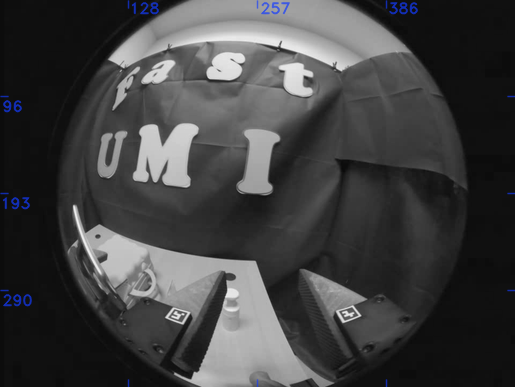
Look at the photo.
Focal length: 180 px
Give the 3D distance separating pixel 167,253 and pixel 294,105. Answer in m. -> 1.039 m
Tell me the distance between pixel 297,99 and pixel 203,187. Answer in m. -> 0.672 m
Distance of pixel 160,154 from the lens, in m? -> 0.713 m
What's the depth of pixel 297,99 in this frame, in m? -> 0.771 m
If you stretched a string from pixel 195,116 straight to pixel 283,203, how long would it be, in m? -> 0.631 m
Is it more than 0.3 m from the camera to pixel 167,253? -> yes
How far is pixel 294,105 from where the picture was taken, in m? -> 0.771 m
